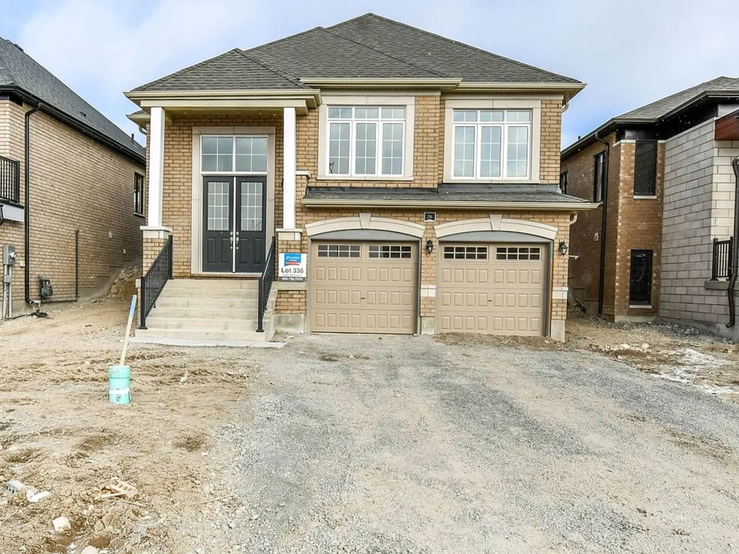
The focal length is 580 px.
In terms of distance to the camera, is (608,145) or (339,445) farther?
(608,145)

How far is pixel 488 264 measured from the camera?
1368 centimetres

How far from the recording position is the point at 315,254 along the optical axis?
13.4 m

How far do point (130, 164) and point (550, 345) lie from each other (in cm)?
1634

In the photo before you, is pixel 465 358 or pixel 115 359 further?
pixel 465 358

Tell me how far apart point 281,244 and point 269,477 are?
8335 mm

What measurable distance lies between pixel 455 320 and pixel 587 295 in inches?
296

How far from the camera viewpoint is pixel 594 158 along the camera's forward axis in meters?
19.1

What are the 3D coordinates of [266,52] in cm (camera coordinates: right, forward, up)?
(-260, 1459, 558)

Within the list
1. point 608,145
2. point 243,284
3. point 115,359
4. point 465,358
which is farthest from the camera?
point 608,145

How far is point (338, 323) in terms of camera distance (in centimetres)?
1327

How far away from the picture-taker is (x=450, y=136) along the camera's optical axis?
14176mm

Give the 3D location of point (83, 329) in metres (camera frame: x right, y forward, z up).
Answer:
(-6.08, 11.86, -1.11)

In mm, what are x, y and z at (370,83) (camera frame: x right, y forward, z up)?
(-20, 13466, 4377)

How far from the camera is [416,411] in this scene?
263 inches

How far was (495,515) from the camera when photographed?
394 cm

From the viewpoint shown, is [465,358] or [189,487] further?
[465,358]

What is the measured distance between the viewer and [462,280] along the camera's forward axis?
44.6 feet

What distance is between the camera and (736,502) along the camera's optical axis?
4373 mm

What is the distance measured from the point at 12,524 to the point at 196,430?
7.25 ft

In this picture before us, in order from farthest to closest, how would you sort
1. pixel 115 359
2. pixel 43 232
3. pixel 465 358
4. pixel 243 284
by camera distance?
pixel 43 232
pixel 243 284
pixel 465 358
pixel 115 359

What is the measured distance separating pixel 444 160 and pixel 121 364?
31.5 feet

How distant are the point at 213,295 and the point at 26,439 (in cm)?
752
